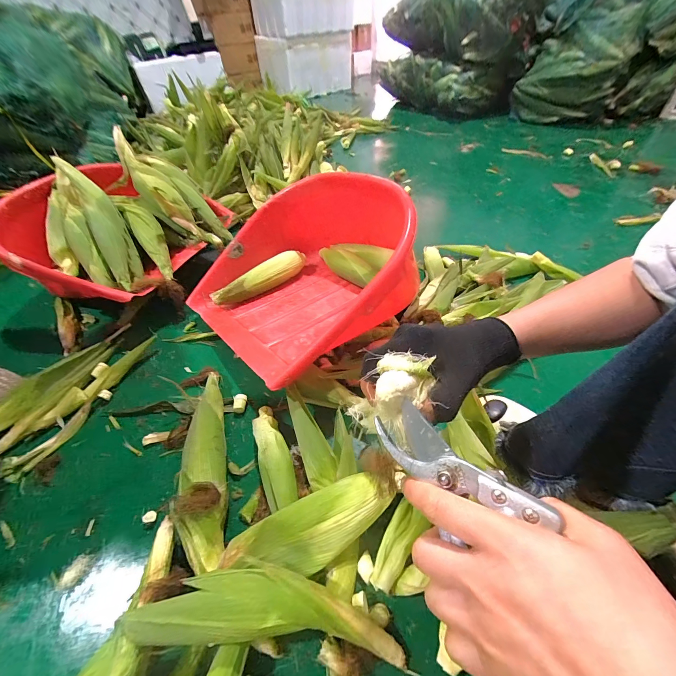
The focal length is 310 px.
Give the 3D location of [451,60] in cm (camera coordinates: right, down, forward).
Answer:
(59.7, -146.1, 162.2)

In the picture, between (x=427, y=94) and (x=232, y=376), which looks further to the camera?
(x=427, y=94)

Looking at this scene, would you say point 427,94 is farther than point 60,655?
Yes

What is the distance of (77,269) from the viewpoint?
2.555ft

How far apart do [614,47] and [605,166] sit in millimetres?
654

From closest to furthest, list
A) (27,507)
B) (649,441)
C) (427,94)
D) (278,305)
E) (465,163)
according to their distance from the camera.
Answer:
(649,441), (27,507), (278,305), (465,163), (427,94)

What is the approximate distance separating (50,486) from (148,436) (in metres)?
0.160

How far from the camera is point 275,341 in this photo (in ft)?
2.013

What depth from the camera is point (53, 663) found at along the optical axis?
365 millimetres

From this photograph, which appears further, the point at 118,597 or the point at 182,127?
the point at 182,127

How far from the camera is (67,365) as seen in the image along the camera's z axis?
0.629m

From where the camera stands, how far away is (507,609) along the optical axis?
0.146 meters

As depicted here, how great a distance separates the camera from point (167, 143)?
1.373 meters

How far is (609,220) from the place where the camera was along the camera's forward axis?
0.931 meters

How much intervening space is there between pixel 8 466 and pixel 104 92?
7.367ft

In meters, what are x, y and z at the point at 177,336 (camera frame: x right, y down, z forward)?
(-0.378, -0.004, 0.726)

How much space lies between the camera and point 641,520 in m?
0.261

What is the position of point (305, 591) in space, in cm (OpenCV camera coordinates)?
(-3.6, 28.1, 34.2)

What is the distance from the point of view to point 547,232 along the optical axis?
0.928 m

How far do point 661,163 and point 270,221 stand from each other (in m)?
1.498

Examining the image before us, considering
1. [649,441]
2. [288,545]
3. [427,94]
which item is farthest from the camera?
[427,94]

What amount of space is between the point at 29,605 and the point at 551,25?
281.5 centimetres

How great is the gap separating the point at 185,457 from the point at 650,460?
0.549 m
